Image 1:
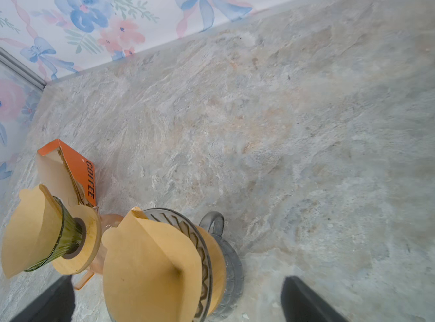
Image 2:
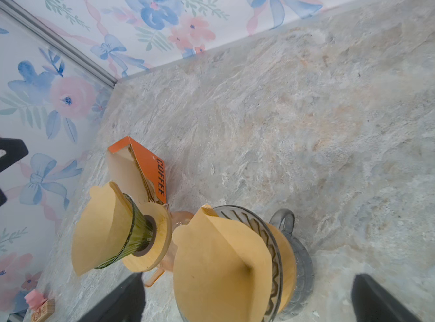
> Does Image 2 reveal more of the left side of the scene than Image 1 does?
yes
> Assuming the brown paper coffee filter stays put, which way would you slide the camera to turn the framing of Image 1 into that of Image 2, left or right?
left
